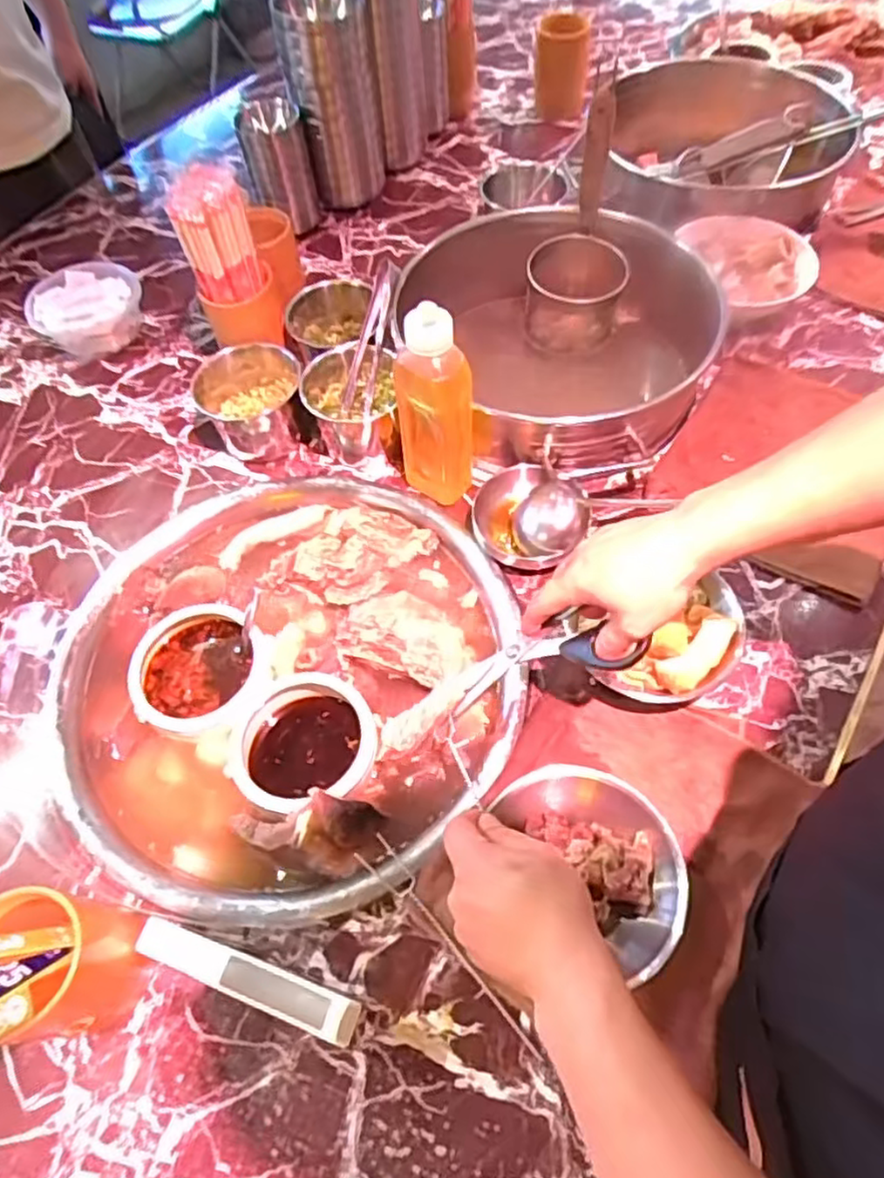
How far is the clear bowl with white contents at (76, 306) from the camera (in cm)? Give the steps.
Edges: (24, 310), (141, 310)
Real size ~ 15.8 cm
Size in pixels = 141 - 24 = 117 px
Focal length ~ 690 px
Distance = focal length * real size / size in pixels = 690 * 15.8 / 117 = 93.2 cm
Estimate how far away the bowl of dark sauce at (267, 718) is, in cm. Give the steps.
Edges: (234, 745), (378, 745)
Real size ~ 12.9 cm
Size in pixels = 378 - 234 = 144 px
Distance = focal length * real size / size in pixels = 690 * 12.9 / 144 = 61.8 cm
